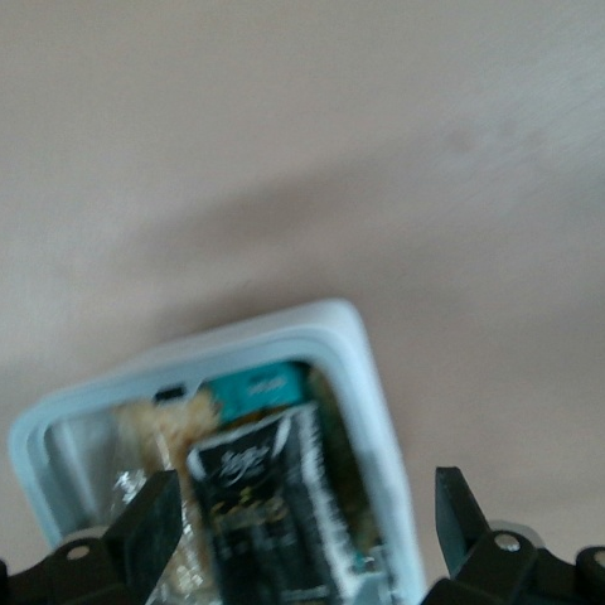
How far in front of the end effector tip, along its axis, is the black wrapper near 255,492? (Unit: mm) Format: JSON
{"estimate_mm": 23}

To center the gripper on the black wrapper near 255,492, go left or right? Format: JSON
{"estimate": "left"}

